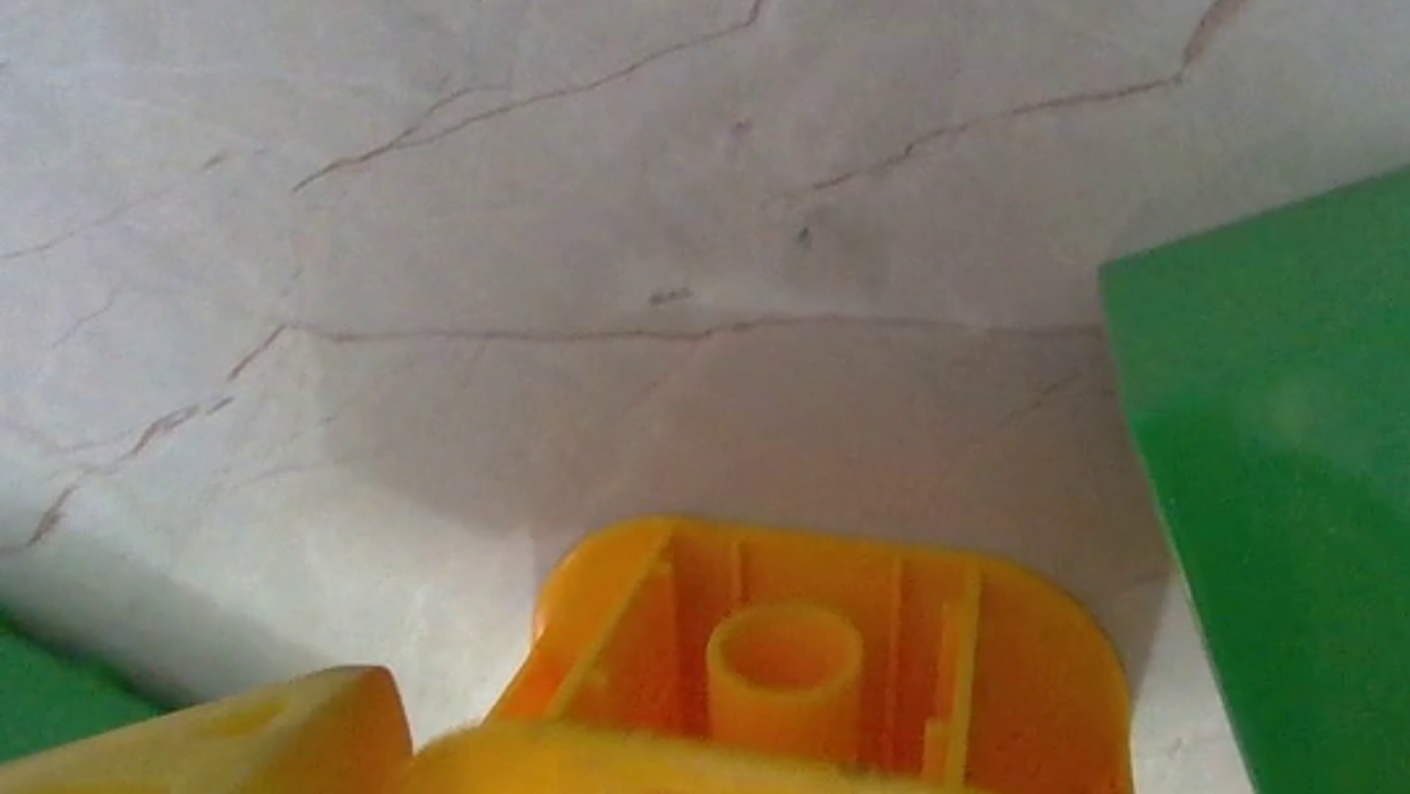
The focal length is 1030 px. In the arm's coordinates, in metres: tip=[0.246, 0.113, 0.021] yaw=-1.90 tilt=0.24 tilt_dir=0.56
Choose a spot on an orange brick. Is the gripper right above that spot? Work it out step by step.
Orange brick: at (836, 735)
Where the gripper would land: (839, 719)
Gap right in the picture ~ 0.001 m
Gap up in the picture ~ 0.003 m
Picture right, in the arm's axes = (cos(yaw), sin(yaw)) = (cos(-1.90), sin(-1.90)) = (-0.323, -0.946)
Picture up, in the arm's axes = (-sin(yaw), cos(yaw)) = (0.946, -0.323)
Move = gap right * picture right + gap up * picture up = 0.001 * (-0.323, -0.946) + 0.003 * (0.946, -0.323) = (0.003, -0.002) m
Goal = tip + move = (0.246, 0.113) + (0.003, -0.002) = (0.249, 0.111) m
Distance to move = sqrt(0.003**2 + (-0.002)**2) = 0.004 m
Lined up (within 0.02 m)? 0.004 < 0.02, so yes
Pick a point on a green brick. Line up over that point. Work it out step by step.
Green brick: at (1359, 489)
Where the gripper would land: (839, 719)
Gap right in the picture ~ 0.035 m
Gap up in the picture ~ 0.033 m
Picture right, in the arm's axes = (cos(yaw), sin(yaw)) = (cos(-1.90), sin(-1.90)) = (-0.323, -0.946)
Picture up, in the arm's axes = (-sin(yaw), cos(yaw)) = (0.946, -0.323)
Move = gap right * picture right + gap up * picture up = 0.035 * (-0.323, -0.946) + 0.033 * (0.946, -0.323) = (0.020, -0.044) m
Goal = tip + move = (0.246, 0.113) + (0.020, -0.044) = (0.266, 0.069) m
Distance to move = sqrt(0.020**2 + (-0.044)**2) = 0.048 m
Already lined up (within 0.02 m)? 0.048 >= 0.02, so no
